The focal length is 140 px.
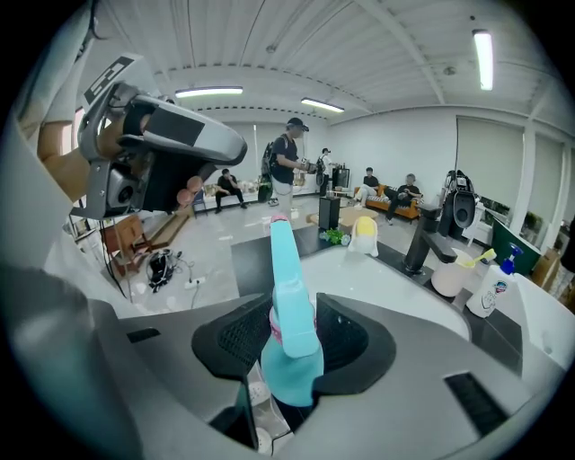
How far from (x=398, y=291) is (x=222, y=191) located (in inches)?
155.41

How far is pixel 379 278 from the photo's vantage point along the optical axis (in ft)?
1.012

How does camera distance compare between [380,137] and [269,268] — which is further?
[380,137]

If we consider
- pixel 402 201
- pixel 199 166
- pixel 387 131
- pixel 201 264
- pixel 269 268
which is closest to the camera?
pixel 199 166

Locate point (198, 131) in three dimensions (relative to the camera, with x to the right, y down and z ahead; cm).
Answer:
(-6.7, -6.8, 7.1)

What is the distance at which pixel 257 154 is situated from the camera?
3.563m

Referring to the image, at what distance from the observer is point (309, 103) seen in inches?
87.40

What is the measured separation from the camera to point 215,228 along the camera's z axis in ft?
7.951

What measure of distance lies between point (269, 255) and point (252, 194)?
3.709 meters

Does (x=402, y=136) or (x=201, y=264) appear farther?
(x=402, y=136)

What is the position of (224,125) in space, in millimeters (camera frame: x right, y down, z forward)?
(-51, -75, 79)

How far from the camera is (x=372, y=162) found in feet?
10.273

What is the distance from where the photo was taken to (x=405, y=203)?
7.195ft

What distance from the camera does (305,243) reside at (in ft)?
1.504

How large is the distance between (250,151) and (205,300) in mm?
3770

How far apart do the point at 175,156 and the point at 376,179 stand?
12.980 ft

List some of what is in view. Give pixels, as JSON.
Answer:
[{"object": "spray bottle", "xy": [290, 332]}]

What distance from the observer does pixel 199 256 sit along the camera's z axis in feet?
5.295
